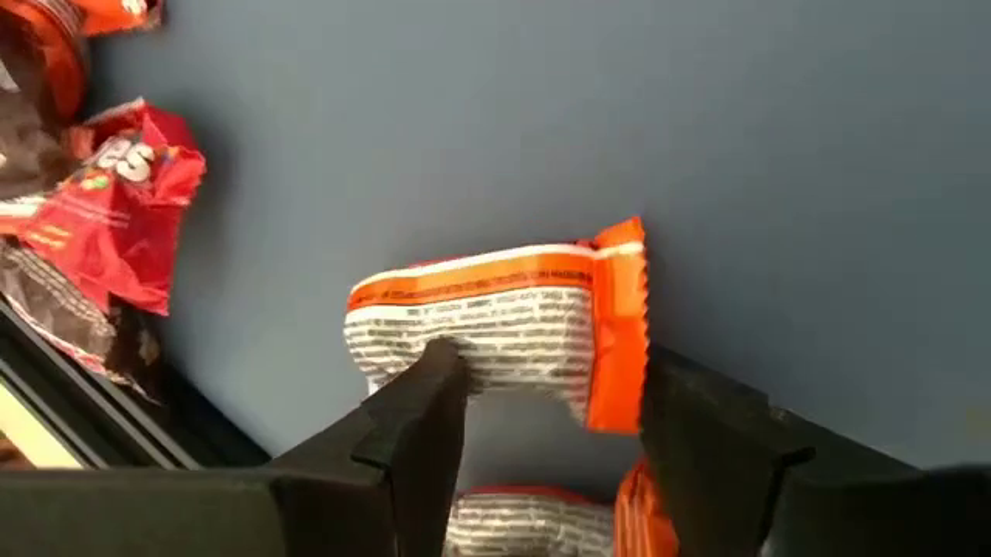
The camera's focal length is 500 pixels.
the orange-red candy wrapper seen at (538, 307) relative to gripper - Left: 0.3 centimetres; up: 1.9 centimetres; back: 1.0 centimetres.
